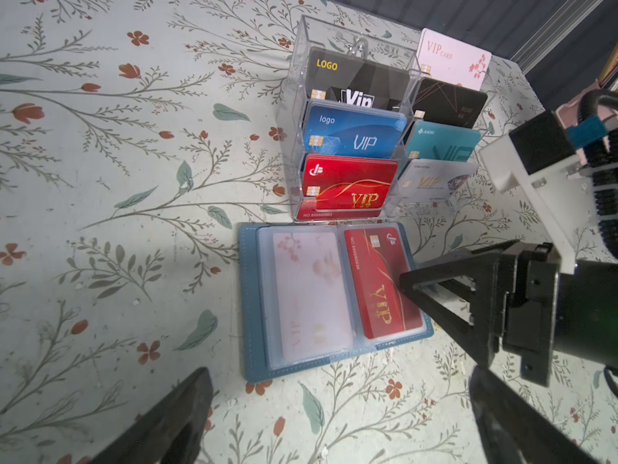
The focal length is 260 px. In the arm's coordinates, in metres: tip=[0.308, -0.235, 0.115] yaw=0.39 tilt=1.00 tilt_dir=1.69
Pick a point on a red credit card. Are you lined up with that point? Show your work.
Red credit card: at (389, 313)
Going straight down, the gripper lands at: (279, 380)
Error right in the image ~ 0.084 m
Error up in the image ~ 0.046 m
Image right, in the arm's axes = (cos(yaw), sin(yaw)) = (cos(0.39), sin(0.39)) = (0.925, 0.380)
Image up, in the arm's axes = (-sin(yaw), cos(yaw)) = (-0.380, 0.925)
Move = error right * image right + error up * image up = 0.084 * (0.925, 0.380) + 0.046 * (-0.380, 0.925) = (0.060, 0.074) m
Goal = tip + move = (0.308, -0.235) + (0.060, 0.074) = (0.368, -0.161) m
Distance to move = sqrt(0.060**2 + 0.074**2) = 0.095 m
Lined up (within 0.02 m)? 0.095 >= 0.02, so no
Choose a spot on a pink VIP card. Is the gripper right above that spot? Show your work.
Pink VIP card: at (451, 60)
Going straight down, the gripper lands at: (279, 380)
Error right in the image ~ 0.110 m
Error up in the image ~ 0.241 m
Image right, in the arm's axes = (cos(yaw), sin(yaw)) = (cos(0.39), sin(0.39)) = (0.925, 0.380)
Image up, in the arm's axes = (-sin(yaw), cos(yaw)) = (-0.380, 0.925)
Move = error right * image right + error up * image up = 0.110 * (0.925, 0.380) + 0.241 * (-0.380, 0.925) = (0.010, 0.265) m
Goal = tip + move = (0.308, -0.235) + (0.010, 0.265) = (0.318, 0.030) m
Distance to move = sqrt(0.010**2 + 0.265**2) = 0.265 m
Lined up (within 0.02 m)? 0.265 >= 0.02, so no
